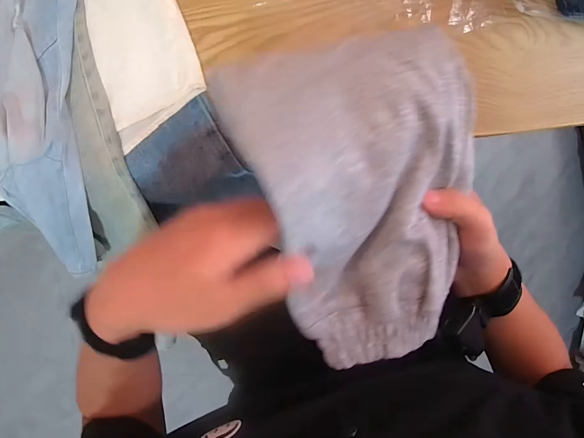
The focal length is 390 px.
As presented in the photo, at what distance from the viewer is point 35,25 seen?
0.973 feet

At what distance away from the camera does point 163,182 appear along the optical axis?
34.6cm

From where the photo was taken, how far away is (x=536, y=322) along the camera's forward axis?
323 mm

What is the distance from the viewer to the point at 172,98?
32.7 centimetres

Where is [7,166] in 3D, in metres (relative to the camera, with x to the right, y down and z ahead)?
(-0.281, -0.040, 0.304)

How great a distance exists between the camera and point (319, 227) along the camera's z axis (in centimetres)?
22.0

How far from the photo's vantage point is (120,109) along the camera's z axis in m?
0.326

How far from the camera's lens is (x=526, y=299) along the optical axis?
0.328 metres

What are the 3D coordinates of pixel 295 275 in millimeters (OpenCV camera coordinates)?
(2, 32, 217)

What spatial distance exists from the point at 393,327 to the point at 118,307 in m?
0.182

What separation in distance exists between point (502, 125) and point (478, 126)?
31mm

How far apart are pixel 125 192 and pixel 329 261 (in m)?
0.220

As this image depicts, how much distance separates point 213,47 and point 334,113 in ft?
0.583

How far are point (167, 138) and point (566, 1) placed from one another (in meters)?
0.452

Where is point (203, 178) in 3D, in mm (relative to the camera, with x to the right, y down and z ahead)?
(-82, -37, 352)

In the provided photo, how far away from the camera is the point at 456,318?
30.8 cm

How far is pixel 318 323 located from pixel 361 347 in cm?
3.6

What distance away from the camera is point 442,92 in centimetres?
23.9
